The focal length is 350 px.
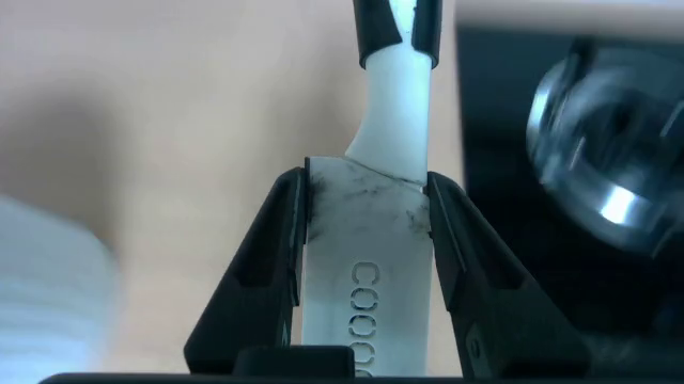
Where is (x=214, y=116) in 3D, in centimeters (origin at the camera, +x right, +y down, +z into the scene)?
(-12.9, -7.6, 35.6)

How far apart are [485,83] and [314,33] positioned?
0.197 m

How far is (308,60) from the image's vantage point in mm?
385

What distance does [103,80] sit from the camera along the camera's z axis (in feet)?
1.251

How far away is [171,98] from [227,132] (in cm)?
7.9

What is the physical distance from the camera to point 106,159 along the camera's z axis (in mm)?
342

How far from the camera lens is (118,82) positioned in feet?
1.244

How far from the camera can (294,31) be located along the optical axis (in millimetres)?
402

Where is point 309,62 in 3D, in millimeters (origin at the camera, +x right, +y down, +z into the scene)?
(-35, -141, 384)

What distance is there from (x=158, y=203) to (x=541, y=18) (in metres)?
0.459

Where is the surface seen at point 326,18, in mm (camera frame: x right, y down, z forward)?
(-17, -202, 409)

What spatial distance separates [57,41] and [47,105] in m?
0.097

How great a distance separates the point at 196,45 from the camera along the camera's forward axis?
0.397m

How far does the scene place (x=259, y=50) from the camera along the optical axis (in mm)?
392

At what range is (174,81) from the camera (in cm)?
37.7

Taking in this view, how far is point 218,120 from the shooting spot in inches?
13.94

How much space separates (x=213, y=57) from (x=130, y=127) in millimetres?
117

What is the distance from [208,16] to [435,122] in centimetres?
29.6
